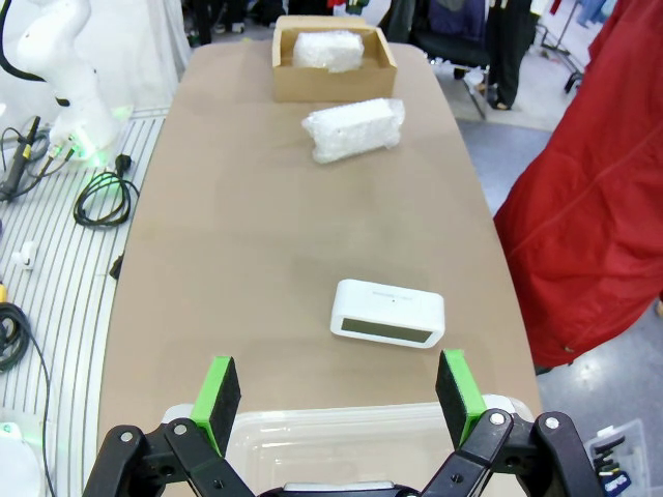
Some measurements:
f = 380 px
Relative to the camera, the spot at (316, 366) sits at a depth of 461 mm.
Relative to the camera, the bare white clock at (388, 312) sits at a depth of 429 mm.
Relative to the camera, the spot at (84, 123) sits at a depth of 719 mm.
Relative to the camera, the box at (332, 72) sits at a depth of 671 mm.
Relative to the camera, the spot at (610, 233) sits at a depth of 433 mm.
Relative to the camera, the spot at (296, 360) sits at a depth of 464 mm.
